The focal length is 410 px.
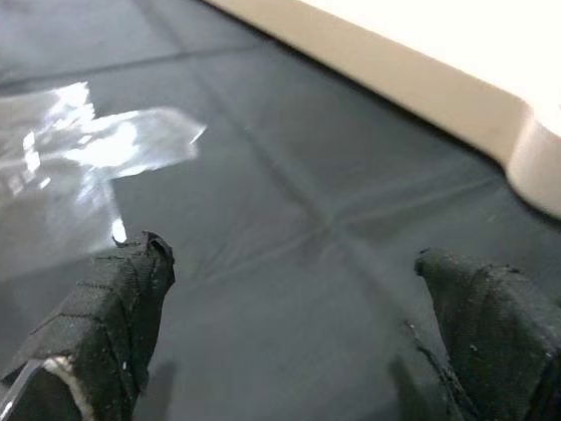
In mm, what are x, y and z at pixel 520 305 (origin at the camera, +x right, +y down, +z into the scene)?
(41, 17, 71)

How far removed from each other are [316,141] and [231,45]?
0.460ft

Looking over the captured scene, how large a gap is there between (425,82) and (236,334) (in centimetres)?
17.4

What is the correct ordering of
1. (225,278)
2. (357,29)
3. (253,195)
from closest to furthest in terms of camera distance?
(225,278) < (253,195) < (357,29)

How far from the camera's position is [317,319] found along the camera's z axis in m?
0.139

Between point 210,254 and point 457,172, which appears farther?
point 457,172

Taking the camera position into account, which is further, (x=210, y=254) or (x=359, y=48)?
(x=359, y=48)

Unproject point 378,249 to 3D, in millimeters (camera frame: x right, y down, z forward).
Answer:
(39, 16, 163)

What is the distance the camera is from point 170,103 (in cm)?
24.0

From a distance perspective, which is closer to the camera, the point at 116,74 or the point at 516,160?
the point at 516,160

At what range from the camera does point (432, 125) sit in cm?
23.0

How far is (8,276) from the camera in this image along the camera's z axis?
0.489 ft

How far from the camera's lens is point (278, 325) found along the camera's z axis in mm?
136

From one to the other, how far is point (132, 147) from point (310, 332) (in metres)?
0.132

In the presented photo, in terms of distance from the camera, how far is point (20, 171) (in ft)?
0.622

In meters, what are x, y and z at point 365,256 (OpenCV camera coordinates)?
(0.033, 0.018, 0.160)

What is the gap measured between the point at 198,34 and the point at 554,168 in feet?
0.873

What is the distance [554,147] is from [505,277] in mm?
120

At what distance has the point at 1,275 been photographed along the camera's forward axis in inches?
5.88

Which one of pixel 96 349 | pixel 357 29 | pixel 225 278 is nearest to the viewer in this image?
pixel 96 349

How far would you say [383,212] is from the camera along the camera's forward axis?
0.177m

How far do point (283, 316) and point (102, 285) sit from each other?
0.257ft

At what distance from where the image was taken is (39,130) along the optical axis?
216mm
